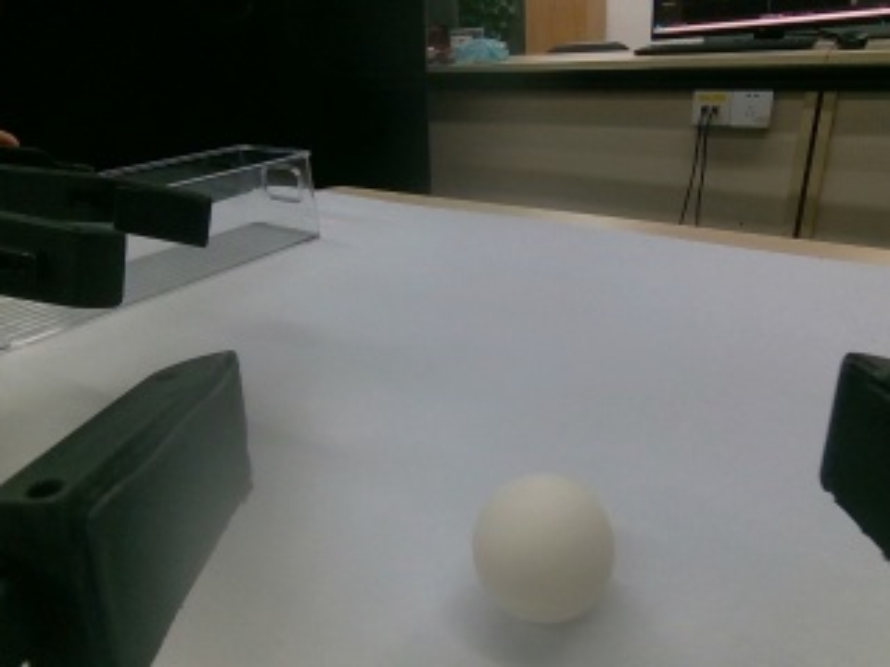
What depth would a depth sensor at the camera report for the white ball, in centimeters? 15.4
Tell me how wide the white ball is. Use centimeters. 3.7
